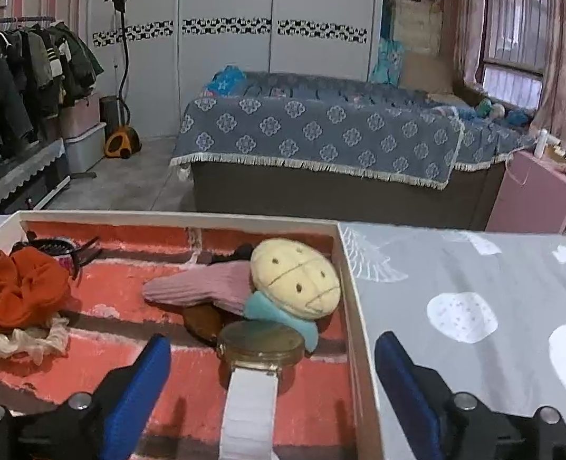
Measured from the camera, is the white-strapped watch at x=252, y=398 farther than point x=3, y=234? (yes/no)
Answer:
No.
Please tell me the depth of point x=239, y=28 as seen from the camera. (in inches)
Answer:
I'd say 108.6 inches.
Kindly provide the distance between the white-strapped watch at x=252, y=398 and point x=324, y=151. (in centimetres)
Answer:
Roughly 135.0 centimetres in a straight line.
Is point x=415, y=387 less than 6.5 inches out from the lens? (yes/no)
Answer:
Yes.
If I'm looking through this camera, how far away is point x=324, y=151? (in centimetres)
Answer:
Point x=324, y=151 sits about 139.1 centimetres away.
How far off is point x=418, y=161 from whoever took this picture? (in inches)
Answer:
Close to 56.7 inches.
